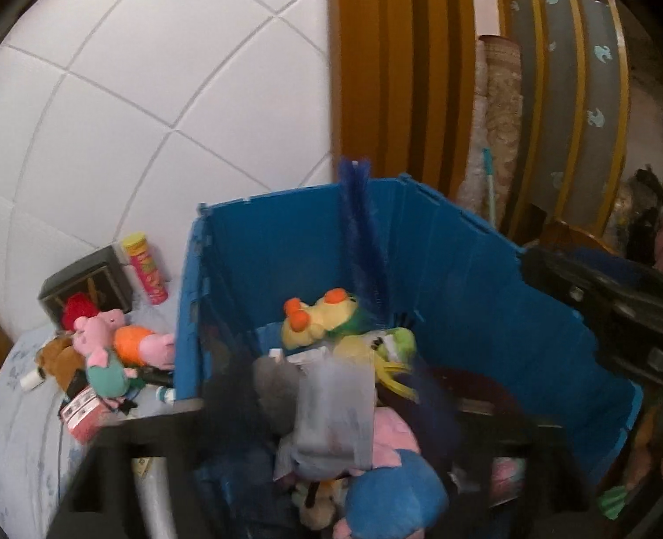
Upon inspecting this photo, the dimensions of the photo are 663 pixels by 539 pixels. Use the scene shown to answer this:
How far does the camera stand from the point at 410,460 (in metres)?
0.21

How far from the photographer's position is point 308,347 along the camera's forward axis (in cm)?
51.6

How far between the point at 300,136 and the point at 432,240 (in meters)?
0.50

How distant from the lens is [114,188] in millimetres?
544

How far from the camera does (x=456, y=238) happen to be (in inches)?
15.70

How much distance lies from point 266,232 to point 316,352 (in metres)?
0.24

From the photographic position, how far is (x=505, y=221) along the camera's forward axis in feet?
3.74

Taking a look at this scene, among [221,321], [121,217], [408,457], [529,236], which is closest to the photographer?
[408,457]

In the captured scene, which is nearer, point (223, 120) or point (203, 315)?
point (203, 315)

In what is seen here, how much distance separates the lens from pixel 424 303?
1.660ft

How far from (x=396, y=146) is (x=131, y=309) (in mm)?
894

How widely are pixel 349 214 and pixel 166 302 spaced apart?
1.852ft

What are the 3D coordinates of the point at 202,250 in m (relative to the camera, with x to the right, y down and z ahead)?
(-0.155, -0.024, 0.300)

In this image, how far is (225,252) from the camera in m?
0.47

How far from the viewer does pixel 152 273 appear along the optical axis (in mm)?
612

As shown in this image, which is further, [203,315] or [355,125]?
[355,125]

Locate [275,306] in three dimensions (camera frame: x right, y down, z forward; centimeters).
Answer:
(-12.3, 8.2, 58.3)
